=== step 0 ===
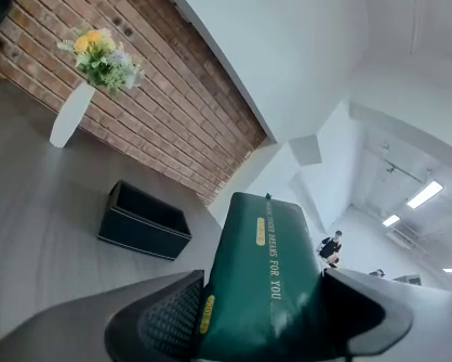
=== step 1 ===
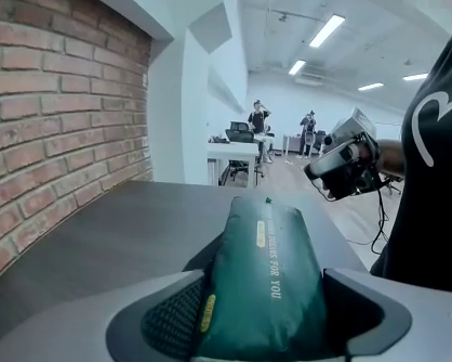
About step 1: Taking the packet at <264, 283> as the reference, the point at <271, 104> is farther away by 4903 millimeters.
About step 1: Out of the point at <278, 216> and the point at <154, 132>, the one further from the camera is the point at <154, 132>.
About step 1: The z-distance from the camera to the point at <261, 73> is 4726 millimeters.
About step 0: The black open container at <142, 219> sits 348 millimeters from the camera.
